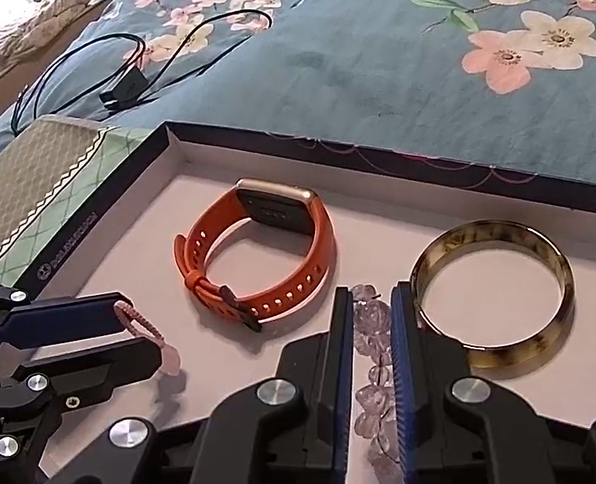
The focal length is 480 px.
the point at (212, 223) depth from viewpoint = 8.7 inches
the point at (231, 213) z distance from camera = 8.8 inches
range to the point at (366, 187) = 8.3 inches
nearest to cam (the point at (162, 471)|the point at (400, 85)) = the point at (162, 471)
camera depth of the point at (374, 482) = 5.5 inches
